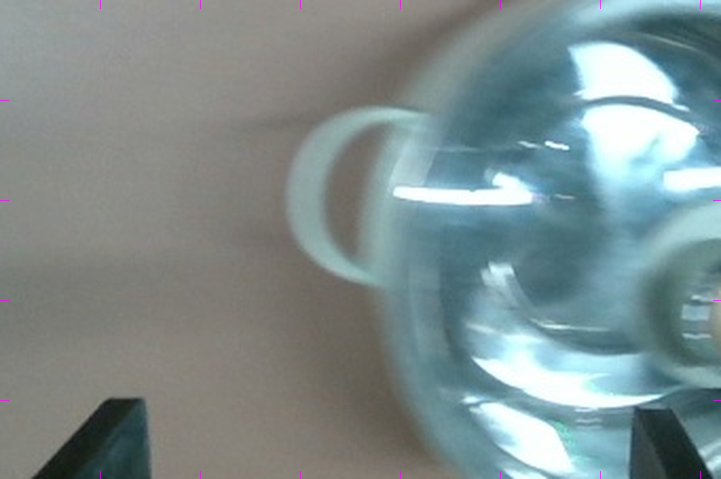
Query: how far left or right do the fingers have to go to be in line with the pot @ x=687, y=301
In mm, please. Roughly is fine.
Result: right by 90
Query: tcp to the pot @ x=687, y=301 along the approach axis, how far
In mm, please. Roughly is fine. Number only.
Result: 104
